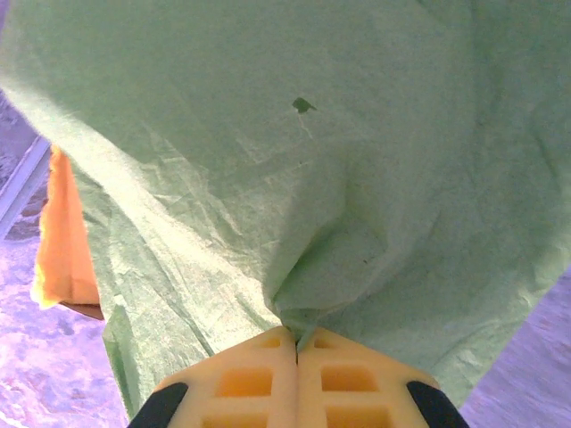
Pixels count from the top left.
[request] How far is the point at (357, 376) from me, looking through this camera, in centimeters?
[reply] 7.1 cm
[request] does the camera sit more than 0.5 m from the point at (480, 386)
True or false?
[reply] false
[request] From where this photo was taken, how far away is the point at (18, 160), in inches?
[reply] 10.9 in
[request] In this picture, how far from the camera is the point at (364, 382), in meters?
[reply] 0.071 m
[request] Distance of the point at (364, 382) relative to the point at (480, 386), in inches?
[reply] 10.7 in
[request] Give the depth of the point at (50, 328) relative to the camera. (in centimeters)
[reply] 25.8 cm
